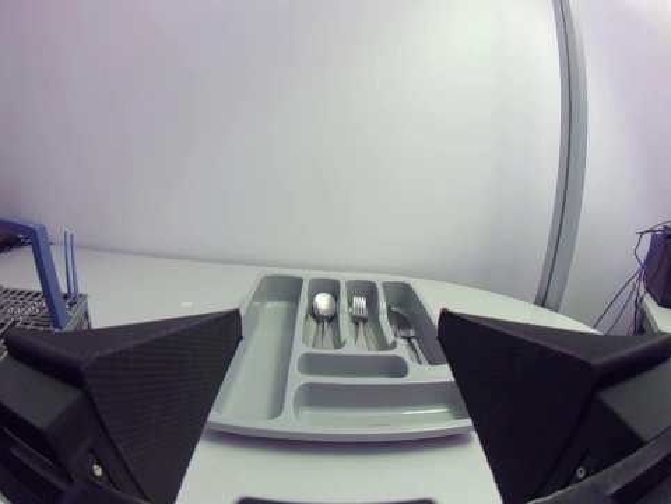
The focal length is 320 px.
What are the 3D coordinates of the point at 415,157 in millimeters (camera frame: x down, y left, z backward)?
(-238, -203, -762)

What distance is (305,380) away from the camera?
1.030 ft

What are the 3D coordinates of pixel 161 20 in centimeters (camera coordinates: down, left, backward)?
(-64.2, 50.0, -61.7)

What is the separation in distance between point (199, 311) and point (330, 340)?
24.1 cm

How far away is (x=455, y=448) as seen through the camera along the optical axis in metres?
0.26

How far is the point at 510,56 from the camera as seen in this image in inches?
27.17

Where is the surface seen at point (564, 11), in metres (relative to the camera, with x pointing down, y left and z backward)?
(-0.564, -0.544, -0.440)

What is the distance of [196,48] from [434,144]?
0.68m

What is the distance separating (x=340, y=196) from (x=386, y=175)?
0.13 meters

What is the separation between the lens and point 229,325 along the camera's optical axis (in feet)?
0.30

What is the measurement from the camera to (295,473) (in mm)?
232

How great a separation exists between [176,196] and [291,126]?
35.1 centimetres

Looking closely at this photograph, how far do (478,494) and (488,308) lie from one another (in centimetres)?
47.0

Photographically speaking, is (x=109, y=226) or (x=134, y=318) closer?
(x=134, y=318)

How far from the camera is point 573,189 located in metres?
0.55

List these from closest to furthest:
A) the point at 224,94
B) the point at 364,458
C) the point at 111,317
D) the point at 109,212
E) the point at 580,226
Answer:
1. the point at 364,458
2. the point at 111,317
3. the point at 224,94
4. the point at 109,212
5. the point at 580,226

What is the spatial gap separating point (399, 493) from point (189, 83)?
90.5 centimetres

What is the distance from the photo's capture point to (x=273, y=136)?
732mm

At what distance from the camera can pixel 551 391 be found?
0.05m

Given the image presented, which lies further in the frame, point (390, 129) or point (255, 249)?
point (255, 249)

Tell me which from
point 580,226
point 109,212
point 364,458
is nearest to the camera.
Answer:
point 364,458

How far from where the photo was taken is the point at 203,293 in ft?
1.97

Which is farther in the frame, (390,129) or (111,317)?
(390,129)
